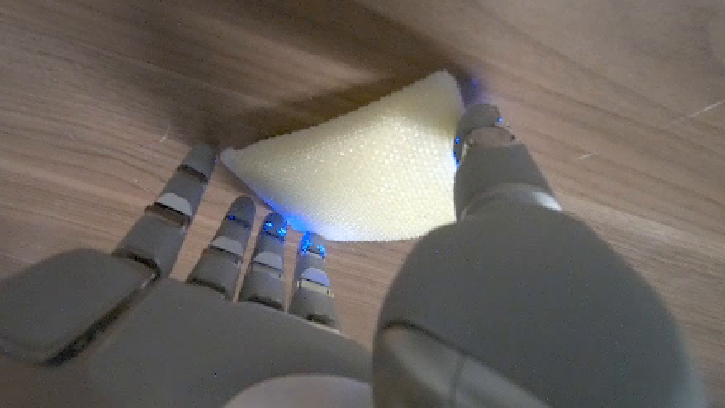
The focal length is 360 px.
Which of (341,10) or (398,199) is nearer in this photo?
(341,10)

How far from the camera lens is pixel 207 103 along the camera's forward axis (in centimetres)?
16.0

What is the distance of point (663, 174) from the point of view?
182 mm

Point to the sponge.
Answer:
[345,169]

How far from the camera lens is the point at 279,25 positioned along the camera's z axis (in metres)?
0.13

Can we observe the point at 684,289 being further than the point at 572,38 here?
Yes

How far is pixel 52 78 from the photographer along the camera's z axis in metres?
0.15

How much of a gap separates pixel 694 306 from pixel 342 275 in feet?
0.69

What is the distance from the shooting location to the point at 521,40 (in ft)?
0.45

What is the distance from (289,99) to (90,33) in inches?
3.42

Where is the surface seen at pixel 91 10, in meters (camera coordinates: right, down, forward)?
(-0.106, -0.071, 0.127)

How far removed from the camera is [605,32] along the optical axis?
0.14 metres

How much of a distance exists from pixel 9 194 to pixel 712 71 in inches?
15.11

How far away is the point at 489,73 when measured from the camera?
0.481 ft

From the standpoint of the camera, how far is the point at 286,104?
0.16 metres

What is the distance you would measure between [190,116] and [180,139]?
1.9 cm

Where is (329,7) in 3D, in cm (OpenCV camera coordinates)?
(-1.3, -6.3, 12.8)

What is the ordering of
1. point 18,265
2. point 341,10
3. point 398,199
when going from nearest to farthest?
point 341,10 → point 398,199 → point 18,265
